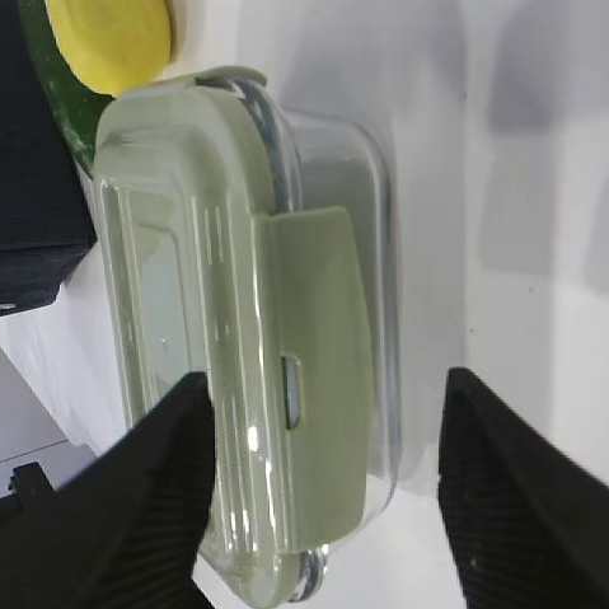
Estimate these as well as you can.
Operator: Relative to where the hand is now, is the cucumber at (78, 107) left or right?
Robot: left
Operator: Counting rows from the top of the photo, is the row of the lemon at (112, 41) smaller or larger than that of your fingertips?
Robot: smaller
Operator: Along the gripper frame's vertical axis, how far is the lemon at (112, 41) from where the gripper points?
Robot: up: 5.7 cm
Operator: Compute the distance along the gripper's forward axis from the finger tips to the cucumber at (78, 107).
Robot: roughly 20.8 cm
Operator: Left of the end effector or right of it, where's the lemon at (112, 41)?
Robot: left
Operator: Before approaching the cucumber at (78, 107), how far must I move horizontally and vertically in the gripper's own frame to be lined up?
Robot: left: 11.1 cm, up: 2.6 cm
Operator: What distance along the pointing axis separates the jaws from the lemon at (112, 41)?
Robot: roughly 16.7 cm
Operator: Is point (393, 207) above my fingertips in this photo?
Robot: yes
